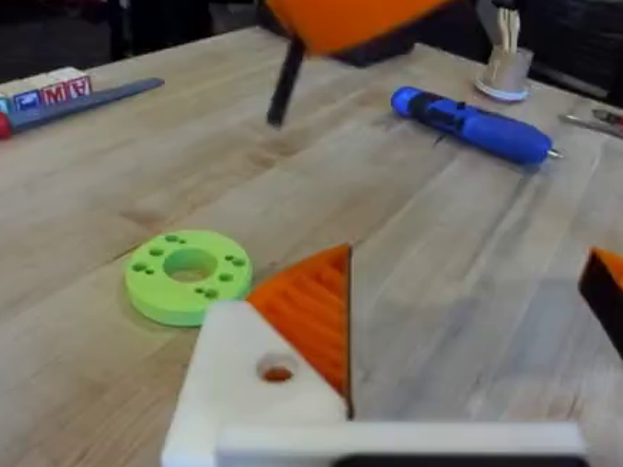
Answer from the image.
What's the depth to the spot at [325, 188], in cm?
53 centimetres

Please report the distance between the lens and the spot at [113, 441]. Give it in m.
0.30 metres

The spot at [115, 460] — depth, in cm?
29 centimetres

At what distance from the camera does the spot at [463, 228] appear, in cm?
50 centimetres

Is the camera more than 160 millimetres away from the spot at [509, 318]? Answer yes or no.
Yes

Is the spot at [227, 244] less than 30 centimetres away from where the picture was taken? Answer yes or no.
No

